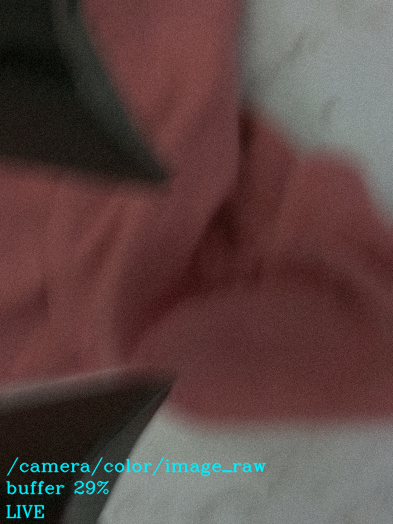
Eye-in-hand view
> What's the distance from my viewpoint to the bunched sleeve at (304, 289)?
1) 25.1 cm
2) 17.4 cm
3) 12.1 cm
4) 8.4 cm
2
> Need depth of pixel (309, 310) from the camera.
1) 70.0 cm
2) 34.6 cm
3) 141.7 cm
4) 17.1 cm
4
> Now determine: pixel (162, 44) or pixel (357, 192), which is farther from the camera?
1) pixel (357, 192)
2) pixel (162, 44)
2
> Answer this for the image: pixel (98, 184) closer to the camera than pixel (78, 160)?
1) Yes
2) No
2
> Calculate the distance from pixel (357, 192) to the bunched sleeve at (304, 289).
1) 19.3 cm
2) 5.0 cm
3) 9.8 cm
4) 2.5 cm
2
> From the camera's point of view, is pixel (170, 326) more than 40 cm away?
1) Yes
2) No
2
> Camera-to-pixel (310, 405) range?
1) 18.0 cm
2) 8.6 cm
1
